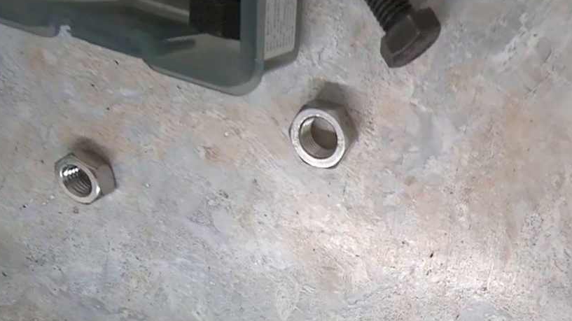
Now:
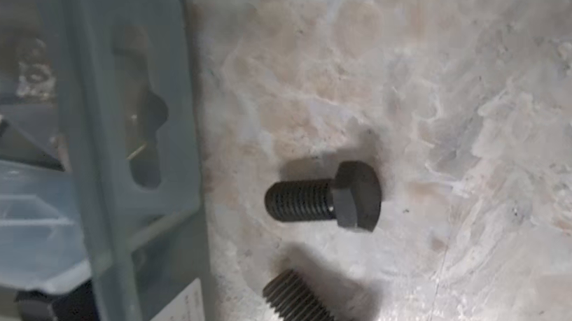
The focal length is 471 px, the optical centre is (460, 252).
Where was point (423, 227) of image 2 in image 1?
out of view
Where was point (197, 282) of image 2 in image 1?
out of view
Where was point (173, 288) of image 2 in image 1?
out of view
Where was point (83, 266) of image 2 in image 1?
out of view
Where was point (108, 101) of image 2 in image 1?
out of view
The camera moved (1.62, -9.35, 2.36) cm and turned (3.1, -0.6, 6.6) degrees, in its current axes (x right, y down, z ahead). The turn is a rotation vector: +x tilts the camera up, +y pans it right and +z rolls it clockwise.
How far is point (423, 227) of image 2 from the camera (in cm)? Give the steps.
In image 1: out of view, so can't triangulate
Estimated depth: about 14.9 cm
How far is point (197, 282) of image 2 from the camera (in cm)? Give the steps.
In image 1: out of view, so can't triangulate
Estimated depth: about 14.7 cm
